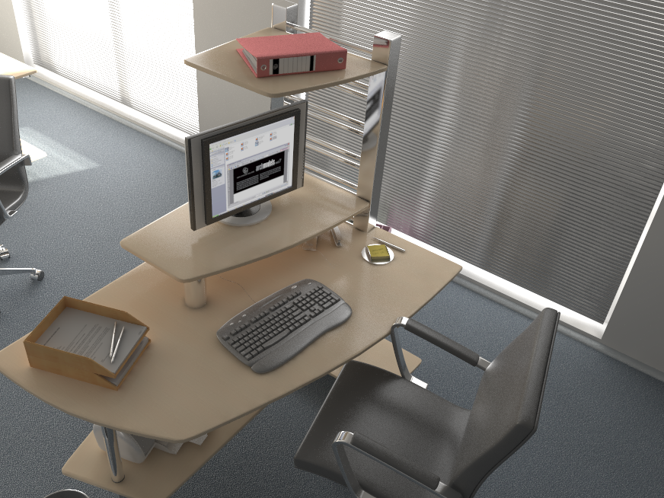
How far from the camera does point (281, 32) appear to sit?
2.59m

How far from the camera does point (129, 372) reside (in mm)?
2145

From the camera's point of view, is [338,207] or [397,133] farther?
[397,133]

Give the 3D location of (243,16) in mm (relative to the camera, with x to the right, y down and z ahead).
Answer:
(-508, -1333, 3838)

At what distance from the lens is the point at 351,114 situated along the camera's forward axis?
3.80 meters

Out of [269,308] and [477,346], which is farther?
[477,346]

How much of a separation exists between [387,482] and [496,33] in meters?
2.04

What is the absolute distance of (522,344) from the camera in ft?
6.80

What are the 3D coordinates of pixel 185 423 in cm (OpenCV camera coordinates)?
(-44, 52, 201)

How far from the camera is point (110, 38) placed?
15.6 feet

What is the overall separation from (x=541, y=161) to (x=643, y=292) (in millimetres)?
768

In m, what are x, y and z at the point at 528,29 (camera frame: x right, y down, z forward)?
(0.86, -0.97, 2.99)

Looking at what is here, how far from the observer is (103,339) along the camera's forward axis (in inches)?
85.0

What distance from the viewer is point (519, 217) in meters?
3.46

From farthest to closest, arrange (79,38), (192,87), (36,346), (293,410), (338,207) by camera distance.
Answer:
(79,38), (192,87), (293,410), (338,207), (36,346)

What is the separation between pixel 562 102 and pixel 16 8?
430cm

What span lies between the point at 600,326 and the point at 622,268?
0.39 meters

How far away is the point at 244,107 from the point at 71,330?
7.61 feet

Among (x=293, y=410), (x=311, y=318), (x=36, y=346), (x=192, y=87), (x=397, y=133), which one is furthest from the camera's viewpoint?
(x=192, y=87)

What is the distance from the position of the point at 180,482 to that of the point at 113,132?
3.20 metres

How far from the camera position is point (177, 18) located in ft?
14.0

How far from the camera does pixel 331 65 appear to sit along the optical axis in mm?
2309
